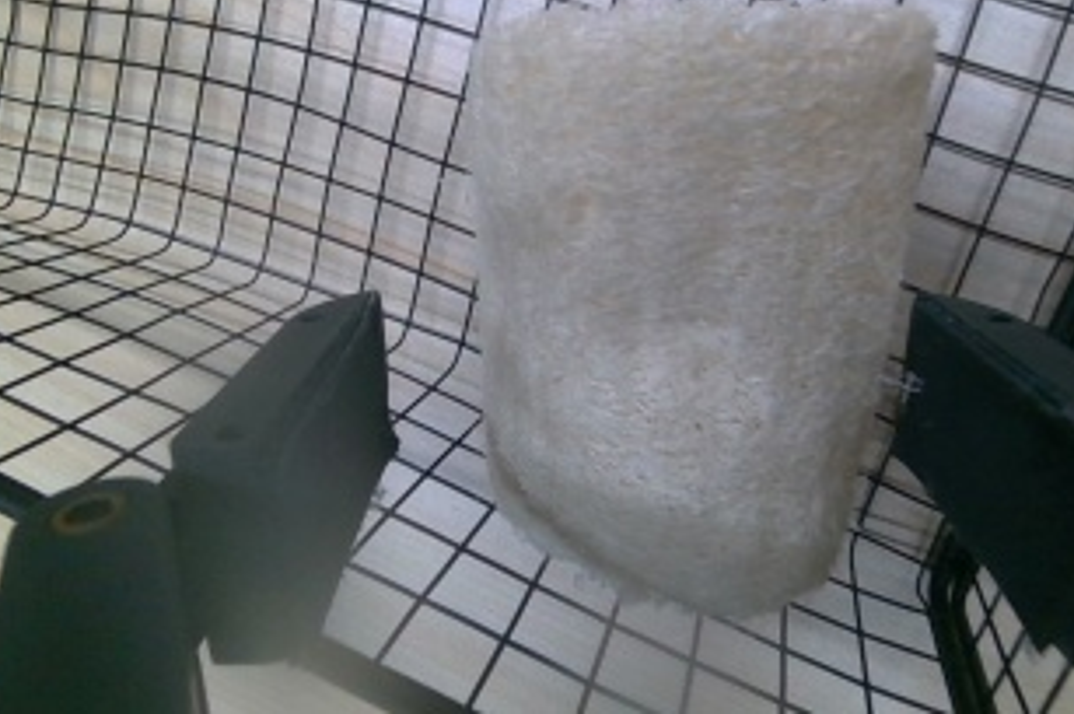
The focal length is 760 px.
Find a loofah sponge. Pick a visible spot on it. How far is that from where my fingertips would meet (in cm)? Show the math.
Where the fingertips would meet: pixel (636, 337), depth ≈ 11.2 cm
Loofah sponge: pixel (694, 141), depth ≈ 8.3 cm
Ahead = object depth - fingertip depth = 8.3 - 11.2 = -2.9 cm
Right of the fingertips ≈ 0.4 cm
Down from the fingertips ≈ -2.3 cm
Distance = sqrt(ahead^2 + right^2 + down^2) = sqrt((-2.9)^2 + 0.4^2 + (-2.3)^2) = 3.7 cm
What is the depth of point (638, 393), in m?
0.09
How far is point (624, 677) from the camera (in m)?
0.17
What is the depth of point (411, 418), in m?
0.18
